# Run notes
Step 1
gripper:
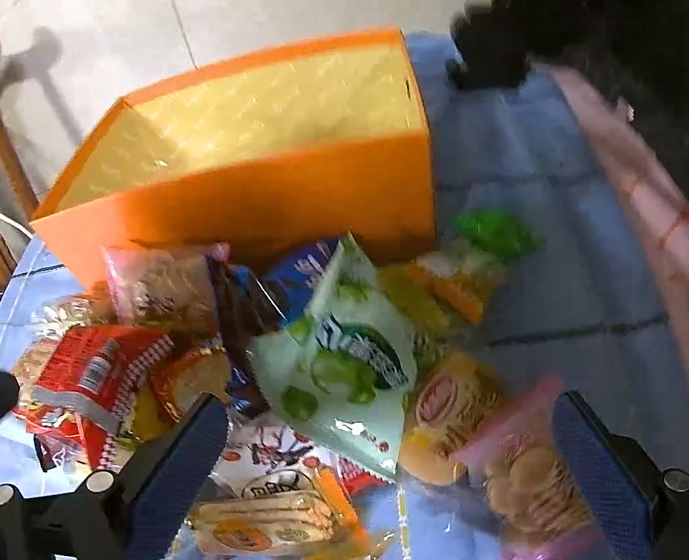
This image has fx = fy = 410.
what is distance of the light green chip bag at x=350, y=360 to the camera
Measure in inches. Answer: About 7.3 inches.
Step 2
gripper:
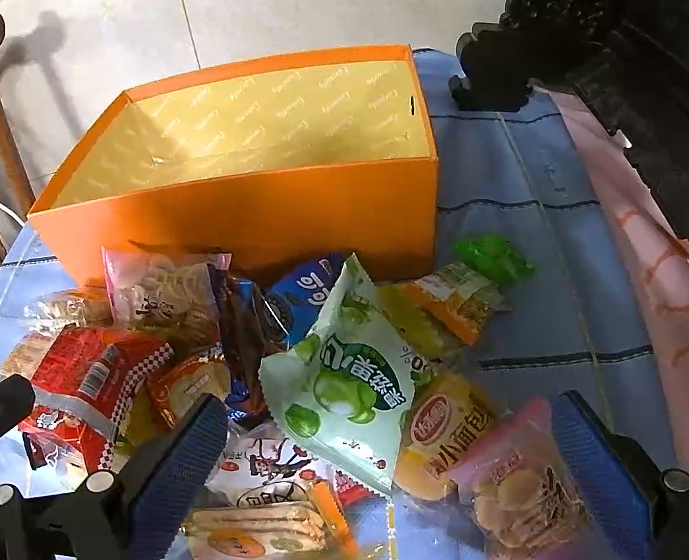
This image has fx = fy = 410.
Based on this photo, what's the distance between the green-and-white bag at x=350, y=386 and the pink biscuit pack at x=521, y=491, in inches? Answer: About 4.5 inches.
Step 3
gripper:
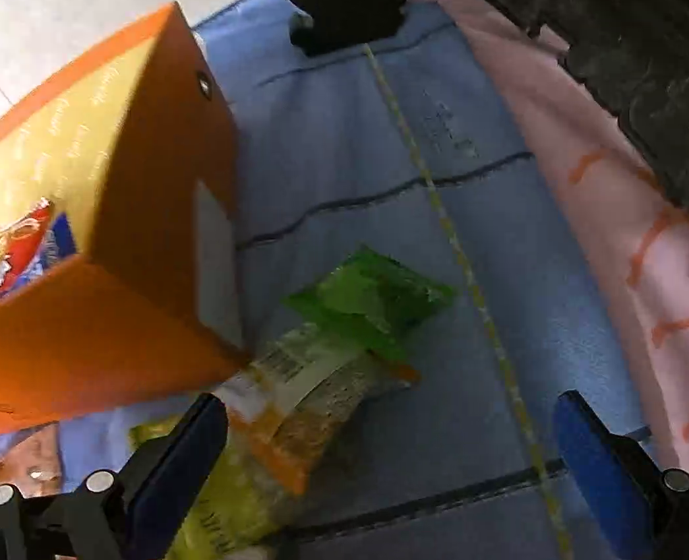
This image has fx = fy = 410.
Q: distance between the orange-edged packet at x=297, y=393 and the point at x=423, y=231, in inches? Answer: About 4.2 inches.
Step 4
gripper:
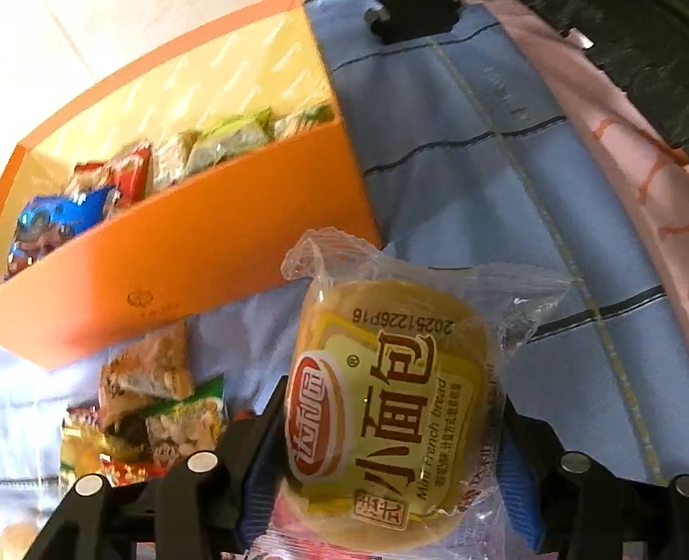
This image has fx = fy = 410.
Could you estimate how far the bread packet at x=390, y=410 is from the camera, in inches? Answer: About 3.4 inches.
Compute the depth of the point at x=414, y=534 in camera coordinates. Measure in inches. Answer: About 3.3 inches.
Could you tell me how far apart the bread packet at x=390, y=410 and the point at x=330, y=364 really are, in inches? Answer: About 0.7 inches.
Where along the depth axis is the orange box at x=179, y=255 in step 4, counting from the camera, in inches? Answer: About 8.5 inches.
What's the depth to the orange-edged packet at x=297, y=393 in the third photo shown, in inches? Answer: About 6.3 inches.
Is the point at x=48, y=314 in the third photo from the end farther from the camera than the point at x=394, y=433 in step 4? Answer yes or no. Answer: Yes.
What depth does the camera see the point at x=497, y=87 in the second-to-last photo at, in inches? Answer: About 9.7 inches.
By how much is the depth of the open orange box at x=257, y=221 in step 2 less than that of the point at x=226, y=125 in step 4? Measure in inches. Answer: 2.6 inches.
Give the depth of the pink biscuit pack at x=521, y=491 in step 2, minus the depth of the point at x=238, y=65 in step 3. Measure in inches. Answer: -5.8 inches.
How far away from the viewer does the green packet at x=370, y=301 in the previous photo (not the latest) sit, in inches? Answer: About 6.8 inches.
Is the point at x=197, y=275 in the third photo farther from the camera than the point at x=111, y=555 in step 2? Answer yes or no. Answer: Yes.
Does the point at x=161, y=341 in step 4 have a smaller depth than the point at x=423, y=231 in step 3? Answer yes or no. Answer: No.
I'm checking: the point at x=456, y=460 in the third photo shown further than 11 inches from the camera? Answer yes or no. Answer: No.
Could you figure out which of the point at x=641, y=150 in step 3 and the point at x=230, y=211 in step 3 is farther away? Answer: The point at x=230, y=211 in step 3.
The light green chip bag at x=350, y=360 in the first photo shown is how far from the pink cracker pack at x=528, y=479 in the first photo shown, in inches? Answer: About 4.5 inches.
